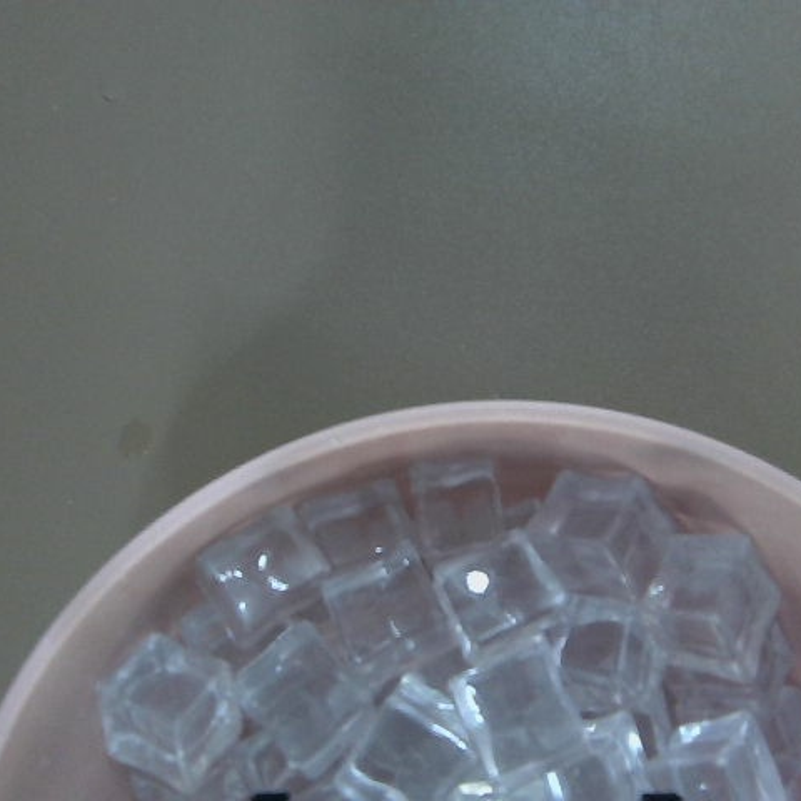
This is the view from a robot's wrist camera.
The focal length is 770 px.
Measured across, the ice at pixel (171,713) comes to 1.2 inches.
From where the picture was taken, the ice at pixel (171,713) is about 6.6 inches away.
